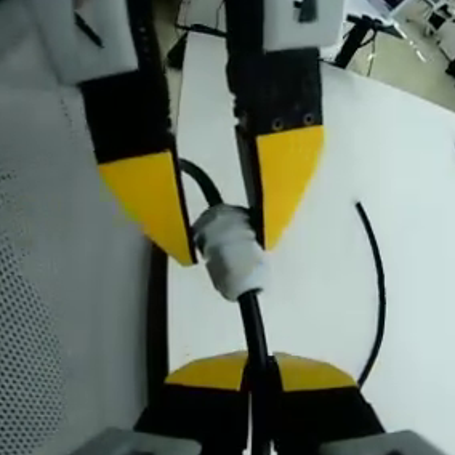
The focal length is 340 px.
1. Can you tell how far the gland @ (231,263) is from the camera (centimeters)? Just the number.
10.3
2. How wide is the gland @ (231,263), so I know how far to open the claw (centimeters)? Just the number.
1.8
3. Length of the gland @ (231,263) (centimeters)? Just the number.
3.1
